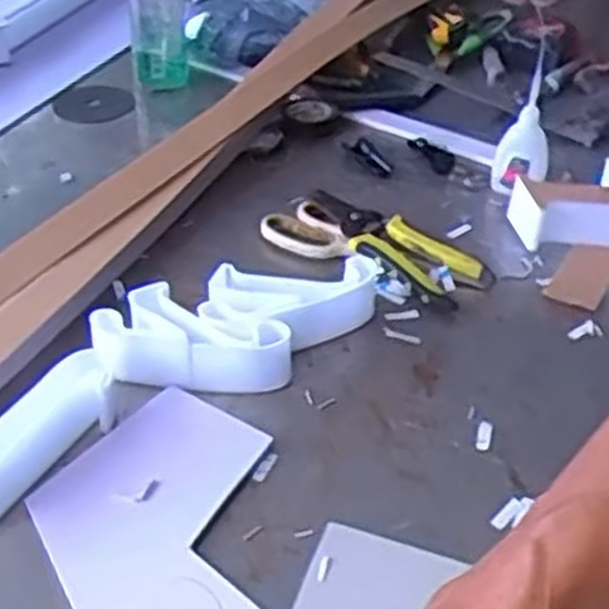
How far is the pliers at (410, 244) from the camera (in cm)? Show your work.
Opposite edges: (310, 195), (482, 290)
Actual size across the line of sight ≈ 16.1 cm
Size in pixels = √((482 − 310)² + (290 − 195)²) = 196 px
Focal length ≈ 910 px
Distance = focal length × actual size / size in pixels = 910 × 16.1 / 196 = 74.8 cm
